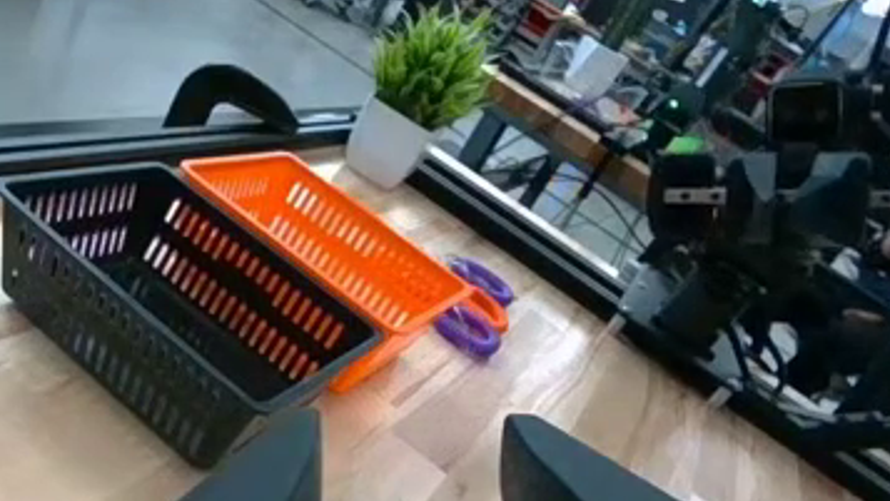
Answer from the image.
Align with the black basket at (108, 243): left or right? left
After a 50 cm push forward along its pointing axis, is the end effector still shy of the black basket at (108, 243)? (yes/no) no
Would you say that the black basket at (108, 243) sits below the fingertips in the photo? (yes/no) no
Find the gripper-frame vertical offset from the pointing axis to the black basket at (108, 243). 5.1 cm down
